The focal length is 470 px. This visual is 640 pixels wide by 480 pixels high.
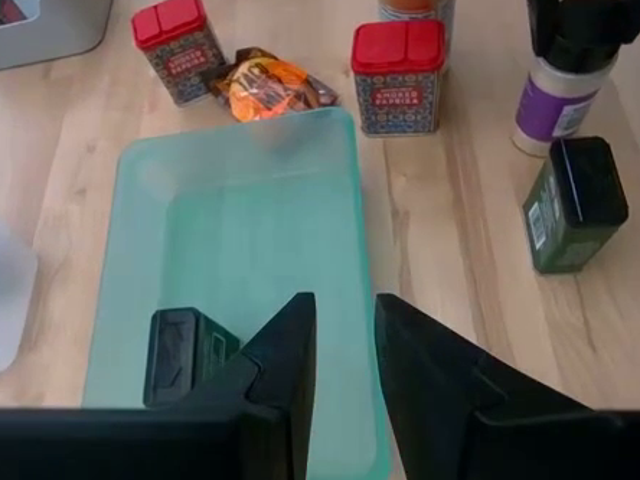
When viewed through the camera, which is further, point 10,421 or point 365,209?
point 365,209

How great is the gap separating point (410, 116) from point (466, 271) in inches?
5.17

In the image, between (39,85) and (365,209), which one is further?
(39,85)

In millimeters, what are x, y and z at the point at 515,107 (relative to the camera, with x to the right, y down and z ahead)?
(161, -110, 393)

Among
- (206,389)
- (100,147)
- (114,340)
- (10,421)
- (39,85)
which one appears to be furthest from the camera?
(39,85)

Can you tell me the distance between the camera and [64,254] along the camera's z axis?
1.348 feet

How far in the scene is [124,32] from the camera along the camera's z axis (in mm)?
525

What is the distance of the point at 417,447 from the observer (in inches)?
3.11

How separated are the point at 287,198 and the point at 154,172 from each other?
0.367ft

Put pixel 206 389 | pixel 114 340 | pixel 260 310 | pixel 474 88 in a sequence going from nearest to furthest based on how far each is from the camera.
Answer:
pixel 206 389 → pixel 114 340 → pixel 260 310 → pixel 474 88

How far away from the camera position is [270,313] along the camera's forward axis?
35.5cm

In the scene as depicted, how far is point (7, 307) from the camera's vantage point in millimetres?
370

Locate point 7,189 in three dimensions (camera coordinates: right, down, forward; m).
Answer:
(-0.316, -0.051, 0.455)

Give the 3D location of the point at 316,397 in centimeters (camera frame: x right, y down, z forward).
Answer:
(-0.3, 10.9, 32.3)

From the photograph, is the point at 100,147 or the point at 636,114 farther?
the point at 100,147

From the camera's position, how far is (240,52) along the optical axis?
44.6 cm

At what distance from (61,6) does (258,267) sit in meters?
0.358

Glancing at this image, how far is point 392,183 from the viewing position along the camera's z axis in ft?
1.257

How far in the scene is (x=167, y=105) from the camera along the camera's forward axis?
0.464 meters

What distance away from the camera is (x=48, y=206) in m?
0.437

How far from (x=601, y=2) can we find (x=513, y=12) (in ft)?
0.555

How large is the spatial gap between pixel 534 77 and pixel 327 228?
0.178 m

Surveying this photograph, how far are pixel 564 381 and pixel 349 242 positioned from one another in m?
0.172
